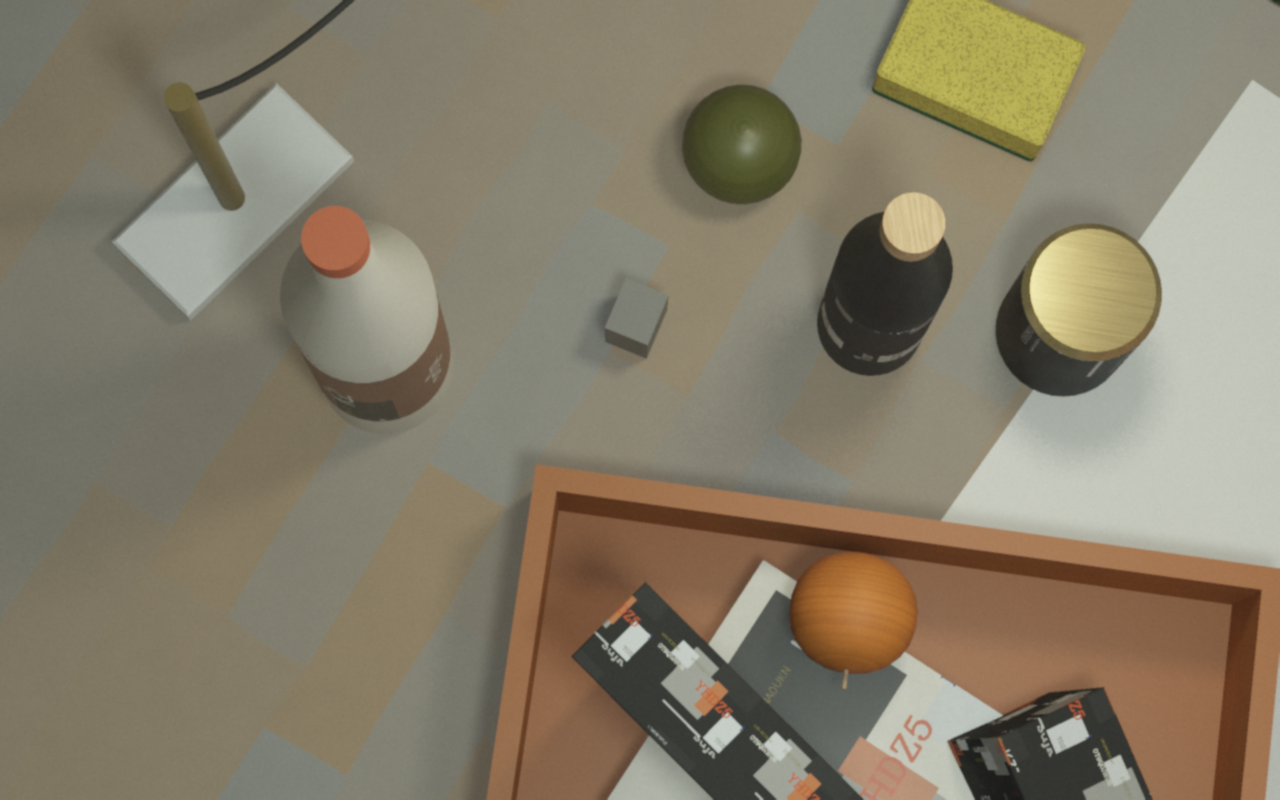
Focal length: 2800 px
In this picture, how far from the camera is the bottle at (x=886, y=287) in cm? Reply in plain English.
Answer:
About 141 cm from the camera.
The bottle at (x=886, y=287) and the sponge at (x=980, y=71): distance in cm? Reply in plain English.
Answer:
The distance is about 21 cm.
Tell me the distance between the point at (x=860, y=618) and the can at (x=1078, y=309). Answer in cm. Reply in plain English.
Answer:
About 20 cm, straight-line.
Please tell me the depth of the point at (x=1126, y=771) as seen from the camera. Answer in cm. Reply in plain English.
Answer:
144 cm.
Find the depth of the can at (x=1078, y=309). Answer in cm. Reply in plain English.
Answer:
About 146 cm from the camera.
